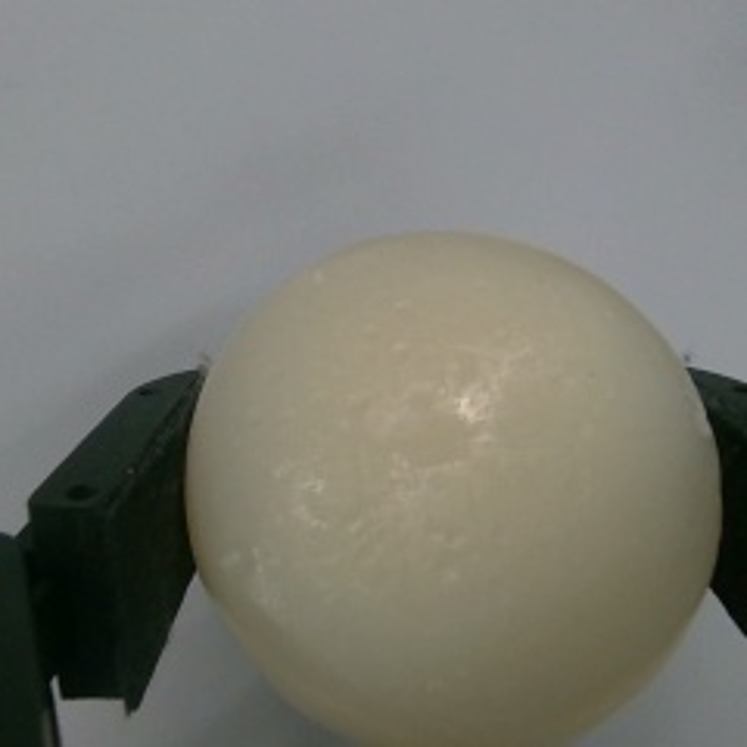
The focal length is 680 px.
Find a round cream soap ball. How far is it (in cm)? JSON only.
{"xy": [455, 468], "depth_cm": 7.1}
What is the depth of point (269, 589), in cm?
7.1
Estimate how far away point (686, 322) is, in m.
0.157
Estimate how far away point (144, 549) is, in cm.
7.2
